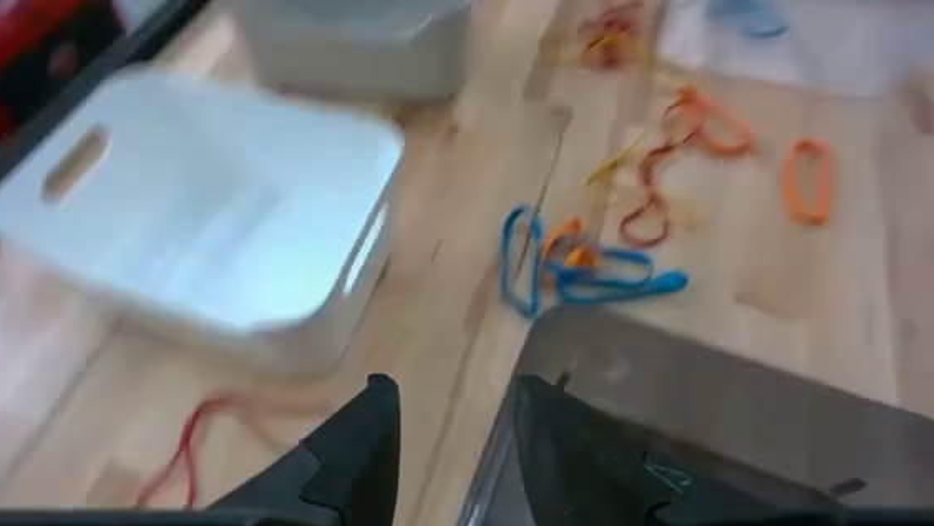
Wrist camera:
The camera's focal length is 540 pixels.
### Where should a text box go to avoid covering the white basket seen at column 218, row 224, left or right? Format: JSON
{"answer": "right"}

### Suppose a robot drags the white basket seen at column 218, row 224 a little to the right. Relative to the image, is that toward the centre or away from the centre? Format: JSON
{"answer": "toward the centre"}

